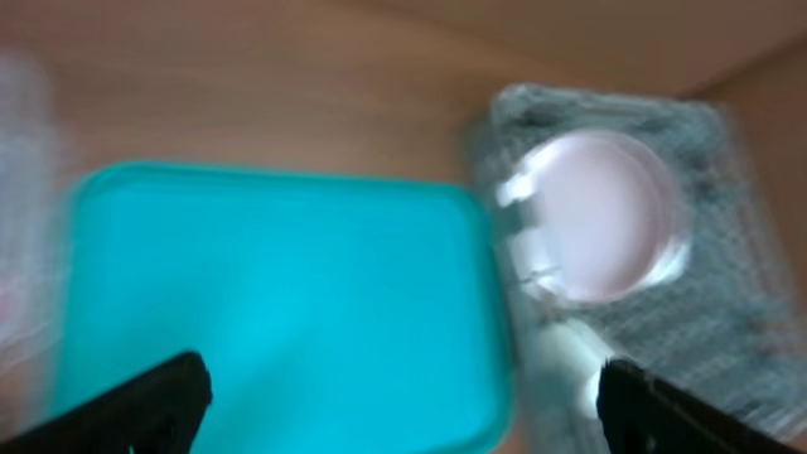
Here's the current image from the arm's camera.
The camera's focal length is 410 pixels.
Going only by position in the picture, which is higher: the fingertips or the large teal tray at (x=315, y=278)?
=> the large teal tray at (x=315, y=278)
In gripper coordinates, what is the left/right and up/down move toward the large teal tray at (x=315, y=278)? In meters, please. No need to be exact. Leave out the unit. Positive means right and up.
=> [-0.09, -0.16]
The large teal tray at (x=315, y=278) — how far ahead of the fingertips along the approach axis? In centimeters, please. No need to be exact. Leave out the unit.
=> 28
